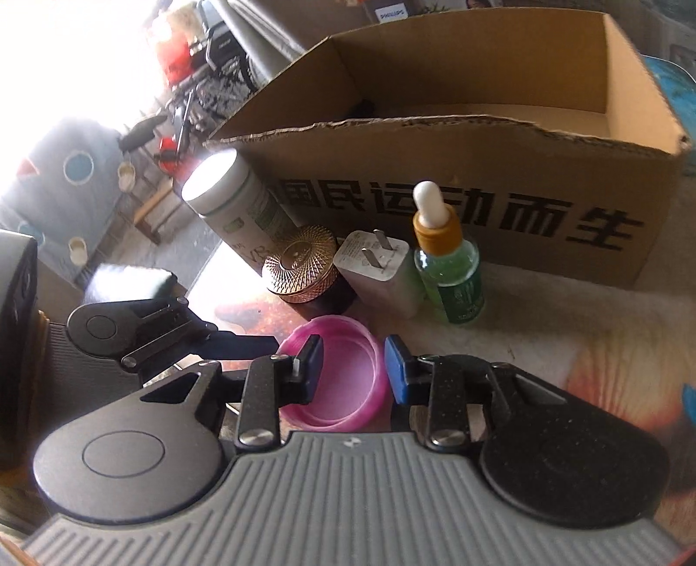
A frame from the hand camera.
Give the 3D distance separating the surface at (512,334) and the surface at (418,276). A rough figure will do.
Measured point to point, the surface at (512,334) and the surface at (418,276) are 0.07 m apart.
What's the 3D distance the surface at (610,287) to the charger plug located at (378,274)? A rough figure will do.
Taking depth into account, the surface at (610,287) and the charger plug located at (378,274) are 0.15 m apart.
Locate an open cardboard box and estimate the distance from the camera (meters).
(457,183), 0.16 m
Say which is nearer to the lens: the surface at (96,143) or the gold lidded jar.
Of the surface at (96,143) and the gold lidded jar, the camera is closer to the gold lidded jar.
